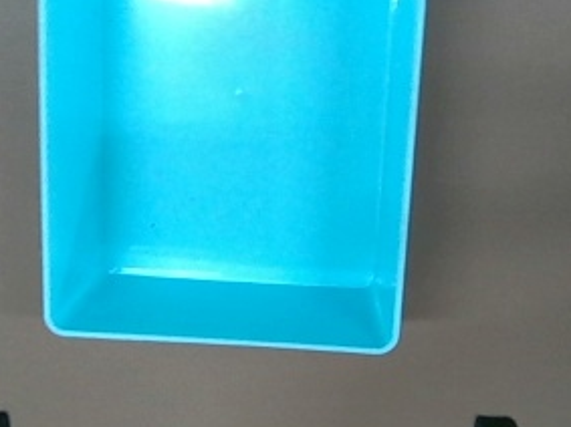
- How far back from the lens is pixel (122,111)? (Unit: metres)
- Close to 0.601 metres.
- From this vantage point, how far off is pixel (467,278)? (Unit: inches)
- Somewhere near 24.6 inches.
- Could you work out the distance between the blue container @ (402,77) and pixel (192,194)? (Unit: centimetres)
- They're about 19.0 centimetres apart.
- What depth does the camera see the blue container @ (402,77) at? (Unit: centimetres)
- I'd say 53.5 centimetres.
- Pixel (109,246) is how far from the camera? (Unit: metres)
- That's 0.628 metres.
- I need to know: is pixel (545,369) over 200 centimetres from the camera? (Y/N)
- N.
